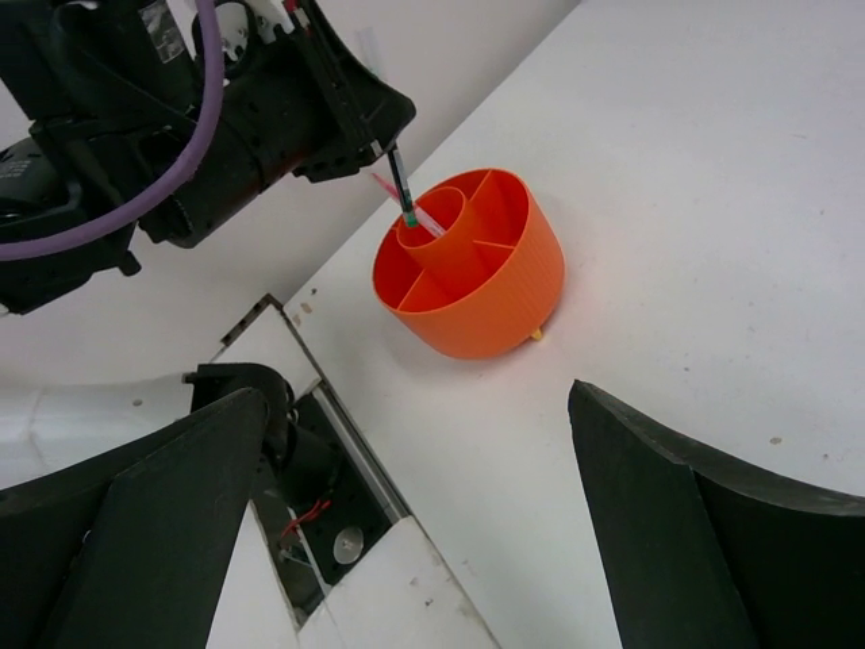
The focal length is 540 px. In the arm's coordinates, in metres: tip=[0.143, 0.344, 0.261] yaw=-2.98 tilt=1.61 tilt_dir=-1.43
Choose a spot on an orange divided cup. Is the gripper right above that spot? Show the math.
Orange divided cup: at (488, 300)
Going straight down, the gripper lands at: (653, 602)
Offset right in the picture ≈ -0.041 m
Offset up in the picture ≈ 0.186 m
Picture right, in the arm's axes = (cos(yaw), sin(yaw)) = (cos(-2.98), sin(-2.98)) = (-0.987, -0.161)
Picture up, in the arm's axes = (-sin(yaw), cos(yaw)) = (0.161, -0.987)
Move = offset right * picture right + offset up * picture up = -0.041 * (-0.987, -0.161) + 0.186 * (0.161, -0.987) = (0.070, -0.177) m
Goal = tip + move = (0.143, 0.344) + (0.070, -0.177) = (0.213, 0.167) m
Length of the move = sqrt(0.070^2 + (-0.177)^2) = 0.190 m
Lined up (within 0.02 m)? 0.190 >= 0.02, so no
